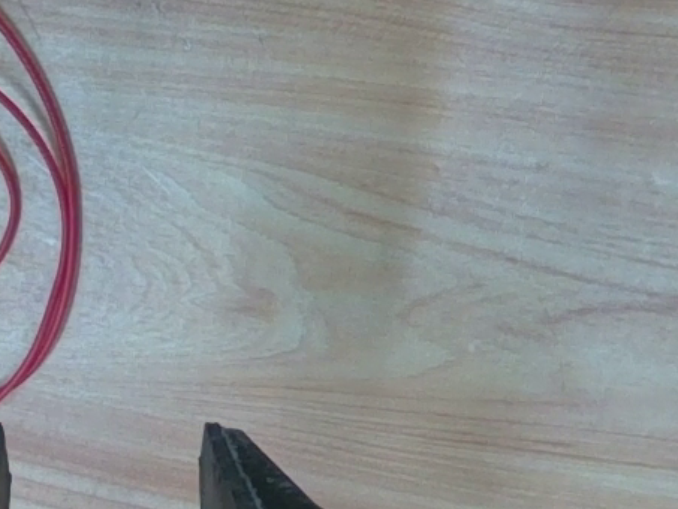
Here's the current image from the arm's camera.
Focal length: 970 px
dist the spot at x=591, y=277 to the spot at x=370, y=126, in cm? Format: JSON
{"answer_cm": 5.2}
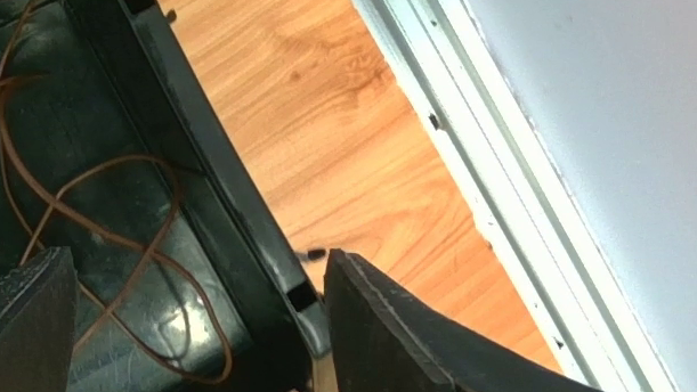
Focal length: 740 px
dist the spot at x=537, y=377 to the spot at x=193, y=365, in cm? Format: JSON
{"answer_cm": 19.6}
